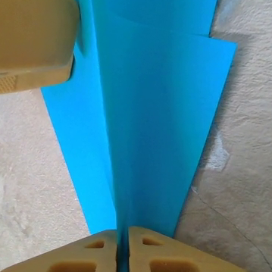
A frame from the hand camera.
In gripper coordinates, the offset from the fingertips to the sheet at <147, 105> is 0.6 cm right, 4.2 cm up and 1.1 cm forward.
